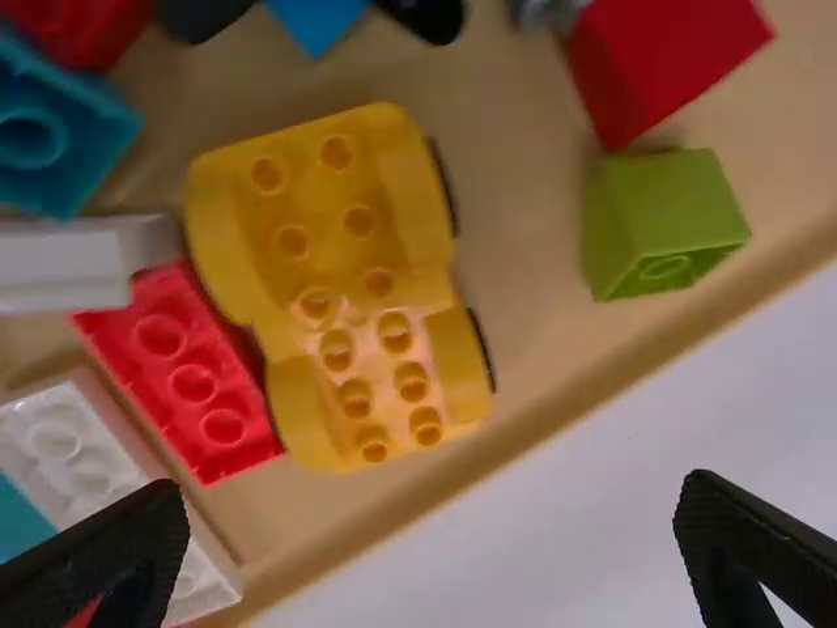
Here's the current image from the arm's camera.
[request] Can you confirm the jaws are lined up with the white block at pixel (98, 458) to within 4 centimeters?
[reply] no
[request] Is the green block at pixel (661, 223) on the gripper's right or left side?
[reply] right
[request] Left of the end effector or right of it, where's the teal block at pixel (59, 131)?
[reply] left
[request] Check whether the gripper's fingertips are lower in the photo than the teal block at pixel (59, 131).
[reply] yes
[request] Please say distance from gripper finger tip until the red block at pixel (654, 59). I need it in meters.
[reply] roughly 0.107 meters
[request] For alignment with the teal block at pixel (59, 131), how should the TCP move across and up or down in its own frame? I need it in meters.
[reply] left by 0.078 meters and up by 0.061 meters
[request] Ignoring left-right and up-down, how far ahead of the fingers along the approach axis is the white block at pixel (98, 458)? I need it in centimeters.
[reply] roughly 4.3 centimeters
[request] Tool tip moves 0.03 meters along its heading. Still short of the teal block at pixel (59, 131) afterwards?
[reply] yes
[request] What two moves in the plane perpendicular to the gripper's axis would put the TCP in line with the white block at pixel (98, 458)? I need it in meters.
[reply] left by 0.095 meters and down by 0.027 meters
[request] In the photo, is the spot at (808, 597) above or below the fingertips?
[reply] below
